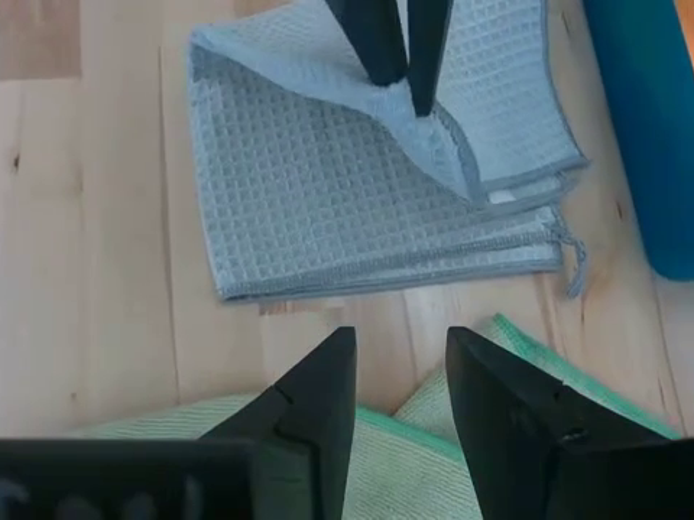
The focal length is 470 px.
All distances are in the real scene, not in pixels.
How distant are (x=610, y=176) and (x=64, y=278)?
31.6 centimetres

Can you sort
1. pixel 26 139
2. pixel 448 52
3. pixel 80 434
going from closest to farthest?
pixel 80 434 < pixel 26 139 < pixel 448 52

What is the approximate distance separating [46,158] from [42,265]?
0.059m

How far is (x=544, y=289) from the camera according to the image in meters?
0.262

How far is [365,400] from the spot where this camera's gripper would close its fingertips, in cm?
14.3

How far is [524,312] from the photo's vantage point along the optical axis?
25.9 cm

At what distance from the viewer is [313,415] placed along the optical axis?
0.064 meters

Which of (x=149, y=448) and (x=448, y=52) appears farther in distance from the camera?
(x=448, y=52)

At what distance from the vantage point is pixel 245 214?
0.257 metres

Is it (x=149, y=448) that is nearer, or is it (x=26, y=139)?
(x=149, y=448)

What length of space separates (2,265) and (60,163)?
0.060 meters

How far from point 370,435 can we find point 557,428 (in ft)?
0.594

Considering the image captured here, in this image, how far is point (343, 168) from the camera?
10.53 inches

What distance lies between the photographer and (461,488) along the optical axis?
0.222 meters

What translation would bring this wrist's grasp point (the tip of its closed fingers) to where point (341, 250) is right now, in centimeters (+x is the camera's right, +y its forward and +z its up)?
(-1.6, 14.8, 2.4)

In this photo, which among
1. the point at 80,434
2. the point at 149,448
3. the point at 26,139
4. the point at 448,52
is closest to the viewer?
the point at 149,448

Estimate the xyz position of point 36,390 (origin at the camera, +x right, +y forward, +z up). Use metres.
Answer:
(-0.151, 0.229, -0.064)

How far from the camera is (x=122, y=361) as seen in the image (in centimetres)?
23.5

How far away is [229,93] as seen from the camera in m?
0.271

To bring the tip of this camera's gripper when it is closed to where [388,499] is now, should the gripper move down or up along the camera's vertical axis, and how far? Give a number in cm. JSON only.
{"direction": "down", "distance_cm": 9.5}

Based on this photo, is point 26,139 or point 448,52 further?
point 448,52

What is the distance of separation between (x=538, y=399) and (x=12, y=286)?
0.857ft

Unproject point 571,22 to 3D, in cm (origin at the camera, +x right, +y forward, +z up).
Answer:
(14.9, 30.4, 15.8)

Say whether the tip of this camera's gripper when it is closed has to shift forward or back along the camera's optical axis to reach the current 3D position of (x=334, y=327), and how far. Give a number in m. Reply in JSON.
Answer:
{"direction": "forward", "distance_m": 0.139}

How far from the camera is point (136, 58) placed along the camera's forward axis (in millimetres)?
272

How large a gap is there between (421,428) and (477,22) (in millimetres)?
250

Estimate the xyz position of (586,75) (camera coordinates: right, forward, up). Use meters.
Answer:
(0.155, 0.296, 0.119)
